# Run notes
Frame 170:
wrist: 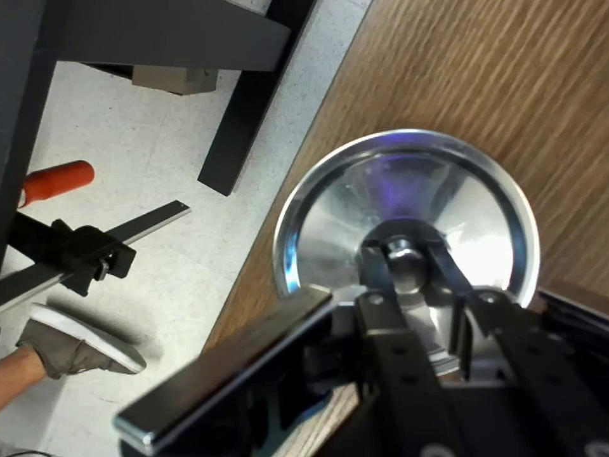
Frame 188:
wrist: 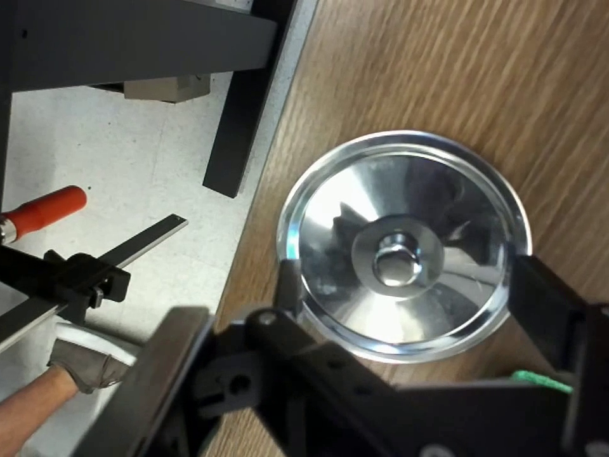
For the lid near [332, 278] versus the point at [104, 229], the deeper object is the point at [104, 229].
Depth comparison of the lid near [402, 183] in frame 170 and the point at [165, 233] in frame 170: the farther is the point at [165, 233] in frame 170.
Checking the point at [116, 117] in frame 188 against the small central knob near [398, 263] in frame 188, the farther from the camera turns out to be the point at [116, 117] in frame 188.
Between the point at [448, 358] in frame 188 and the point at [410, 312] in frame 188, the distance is 0.03 meters.
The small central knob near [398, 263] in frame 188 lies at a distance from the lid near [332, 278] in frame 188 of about 0.03 meters.
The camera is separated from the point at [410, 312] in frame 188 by 0.19 meters.
